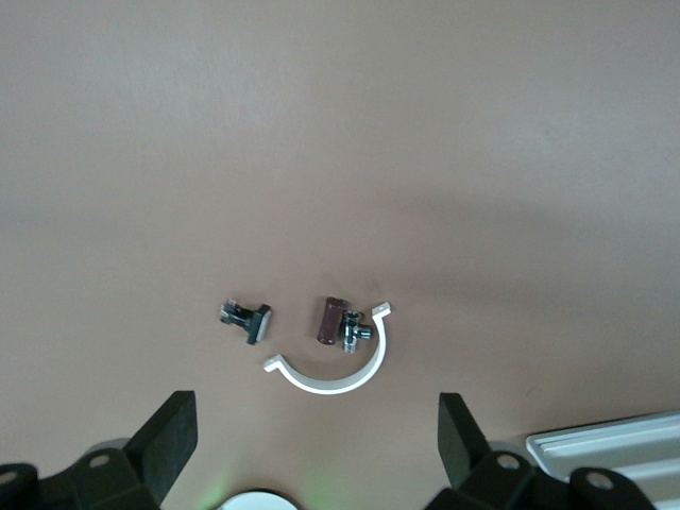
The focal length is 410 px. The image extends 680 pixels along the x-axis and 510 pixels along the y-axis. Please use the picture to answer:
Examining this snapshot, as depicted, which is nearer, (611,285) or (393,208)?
(393,208)

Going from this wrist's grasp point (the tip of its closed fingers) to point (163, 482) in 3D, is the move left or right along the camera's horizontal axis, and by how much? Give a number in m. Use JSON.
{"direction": "left", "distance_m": 0.046}

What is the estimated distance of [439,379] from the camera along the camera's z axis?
62.2 cm

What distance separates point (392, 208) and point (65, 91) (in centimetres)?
42.8

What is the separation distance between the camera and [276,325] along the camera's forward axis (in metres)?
0.590

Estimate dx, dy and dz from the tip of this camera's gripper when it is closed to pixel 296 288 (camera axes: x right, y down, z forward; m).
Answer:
(-0.054, -0.022, 0.411)

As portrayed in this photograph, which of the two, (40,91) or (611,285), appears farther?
(611,285)

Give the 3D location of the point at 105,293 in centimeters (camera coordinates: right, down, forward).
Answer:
(-33.1, 4.8, 57.0)

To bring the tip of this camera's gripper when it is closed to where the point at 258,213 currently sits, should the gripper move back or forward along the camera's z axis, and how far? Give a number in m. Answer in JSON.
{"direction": "forward", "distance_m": 0.380}

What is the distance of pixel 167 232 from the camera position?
548 mm

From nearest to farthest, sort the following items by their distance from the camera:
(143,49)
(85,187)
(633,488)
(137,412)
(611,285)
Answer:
(633,488) < (143,49) < (85,187) < (611,285) < (137,412)

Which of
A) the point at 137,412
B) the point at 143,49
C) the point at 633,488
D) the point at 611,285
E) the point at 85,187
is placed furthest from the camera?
the point at 137,412

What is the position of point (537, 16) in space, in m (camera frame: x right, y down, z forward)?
(0.230, -0.289, 0.485)

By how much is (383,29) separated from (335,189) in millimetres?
198

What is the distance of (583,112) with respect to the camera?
0.517 m

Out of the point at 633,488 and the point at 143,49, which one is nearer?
the point at 633,488

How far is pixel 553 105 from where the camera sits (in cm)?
51.4

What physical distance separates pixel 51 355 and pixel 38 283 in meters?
0.111

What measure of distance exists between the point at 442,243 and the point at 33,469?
1.677ft

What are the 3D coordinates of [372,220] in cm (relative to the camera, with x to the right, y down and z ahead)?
(3.9, -5.2, 55.0)

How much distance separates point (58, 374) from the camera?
603 mm

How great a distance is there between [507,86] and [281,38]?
0.282 meters

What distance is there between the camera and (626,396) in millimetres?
639

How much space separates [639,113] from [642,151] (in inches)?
1.93

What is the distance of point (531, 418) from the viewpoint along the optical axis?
646 mm

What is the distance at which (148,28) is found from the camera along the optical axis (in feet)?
1.569

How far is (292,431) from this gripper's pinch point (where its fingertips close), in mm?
525
